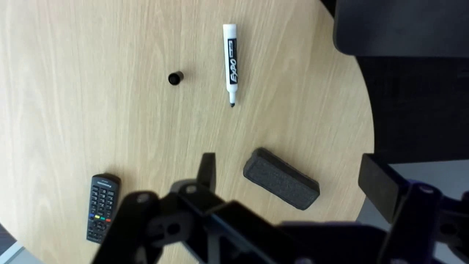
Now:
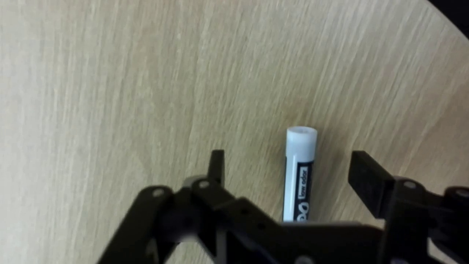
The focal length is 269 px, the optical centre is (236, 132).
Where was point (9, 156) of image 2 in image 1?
[95, 47]
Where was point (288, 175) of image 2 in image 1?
[226, 44]
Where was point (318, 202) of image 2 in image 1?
[244, 60]
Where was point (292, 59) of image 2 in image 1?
out of view
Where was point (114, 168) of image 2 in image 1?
[146, 50]
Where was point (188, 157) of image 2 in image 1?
[180, 41]
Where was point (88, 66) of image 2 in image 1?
out of view
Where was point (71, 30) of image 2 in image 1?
out of view
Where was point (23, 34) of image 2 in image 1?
out of view
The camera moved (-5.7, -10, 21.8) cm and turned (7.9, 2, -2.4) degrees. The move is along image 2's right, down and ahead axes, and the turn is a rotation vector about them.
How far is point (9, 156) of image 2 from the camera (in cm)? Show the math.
Match in image 1: (95, 47)
Lens distortion: small
Corrected for the turn = (95, 47) rotated by (-7.9, -2, 2.4) degrees = (91, 79)
Shift in x = 91 - 9 = 82 px
Pixels from centre = 91 - 236 = -145 px
Depth = (focal length * move right - pixels from centre * move ahead) / shift = (269 * (-5.7) - (-145) * 21.8) / 82 = (-1533.3 - (-3161)) / 82 = 1627.7 / 82 = 19.9 cm
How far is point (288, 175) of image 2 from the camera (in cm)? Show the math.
Match in image 1: (226, 44)
Lens distortion: small
Corrected for the turn = (226, 44) rotated by (-7.9, -2, 2.4) degrees = (220, 83)
Shift in y = 83 - 175 = -92 px
Pixels from centre = 83 - 132 = -49 px
Depth = (focal length * move down - pixels from centre * move ahead) / shift = (269 * (-10) - (-49) * 21.8) / (-92) = (-2690 - (-1068.2)) / (-92) = -1621.8 / (-92) = 17.6 cm
